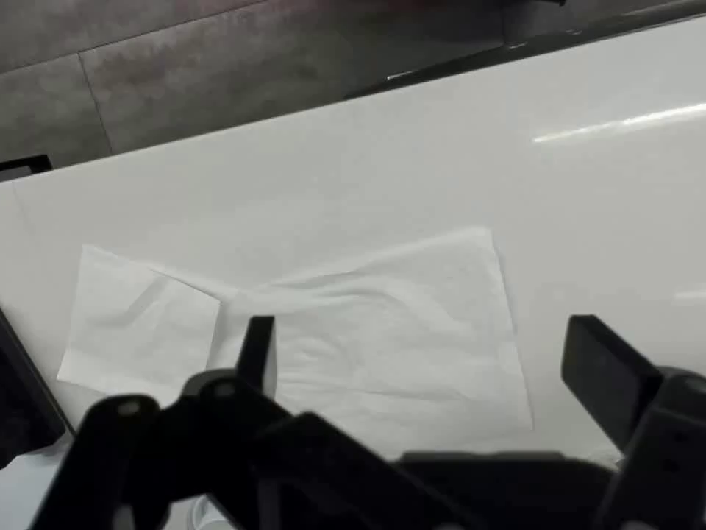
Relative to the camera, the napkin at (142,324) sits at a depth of 43 cm.
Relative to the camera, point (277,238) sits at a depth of 41 cm.
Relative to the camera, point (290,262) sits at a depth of 41 cm.
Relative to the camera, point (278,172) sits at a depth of 39 cm.
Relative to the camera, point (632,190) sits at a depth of 38 cm.
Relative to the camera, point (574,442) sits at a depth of 44 cm.
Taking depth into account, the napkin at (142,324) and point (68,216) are 10 cm apart.
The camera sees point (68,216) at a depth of 41 cm.
